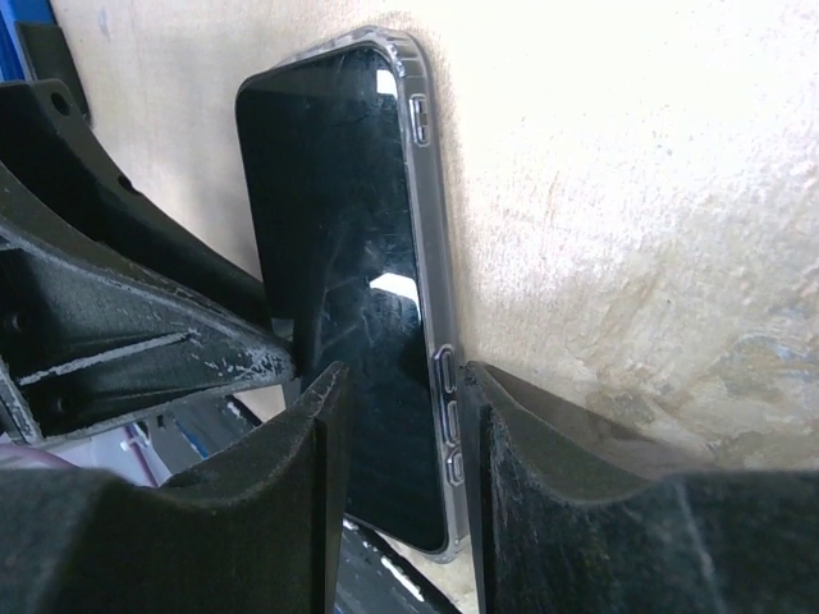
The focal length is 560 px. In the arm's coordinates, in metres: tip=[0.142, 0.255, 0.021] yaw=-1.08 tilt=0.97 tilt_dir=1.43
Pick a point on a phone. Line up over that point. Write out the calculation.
Phone: pixel (335, 128)
Where the gripper would land: (411, 370)
Error right in the picture ≈ -0.027 m
Error up in the picture ≈ 0.061 m
Picture right, in the arm's axes = (cos(yaw), sin(yaw)) = (cos(-1.08), sin(-1.08)) = (0.471, -0.882)
Picture up, in the arm's axes = (-sin(yaw), cos(yaw)) = (0.882, 0.471)
Move = error right · picture right + error up · picture up = -0.027 · (0.471, -0.882) + 0.061 · (0.882, 0.471) = (0.041, 0.053) m
Target = tip + move = (0.142, 0.255) + (0.041, 0.053) = (0.183, 0.308) m
Distance to move = √(0.041² + 0.053²) = 0.067 m
Lined up before moving (within 0.02 m)? 0.067 ≥ 0.02, so no
